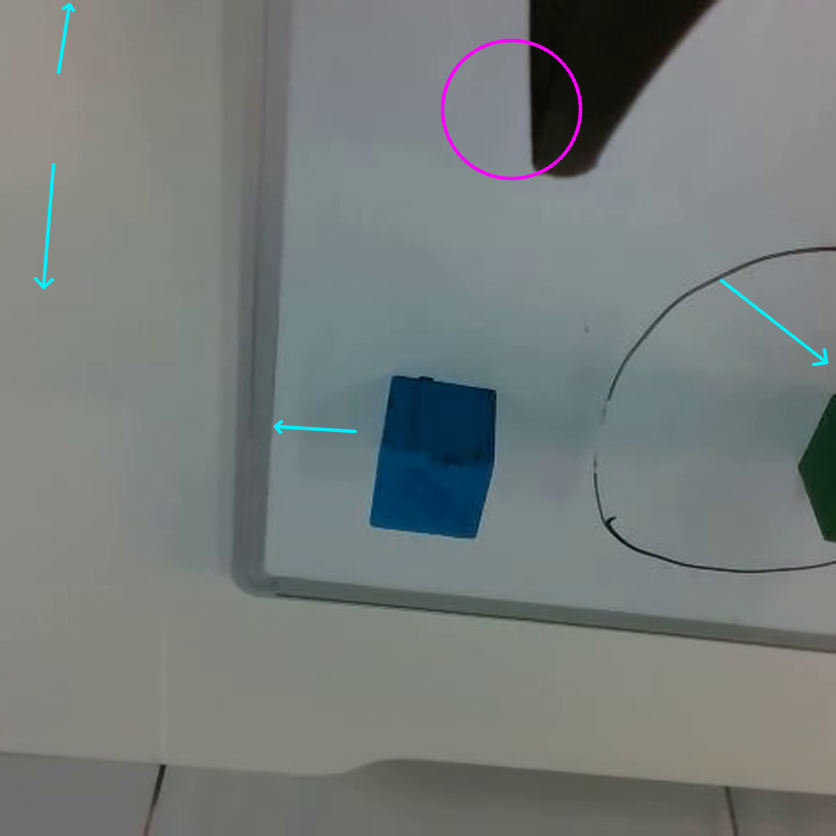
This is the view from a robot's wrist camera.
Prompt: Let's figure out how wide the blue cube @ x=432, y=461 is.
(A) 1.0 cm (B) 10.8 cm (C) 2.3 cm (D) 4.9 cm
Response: D

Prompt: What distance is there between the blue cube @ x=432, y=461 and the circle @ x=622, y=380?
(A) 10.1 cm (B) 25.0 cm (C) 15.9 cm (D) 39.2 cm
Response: A

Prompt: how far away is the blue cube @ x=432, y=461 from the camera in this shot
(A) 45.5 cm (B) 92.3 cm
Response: A

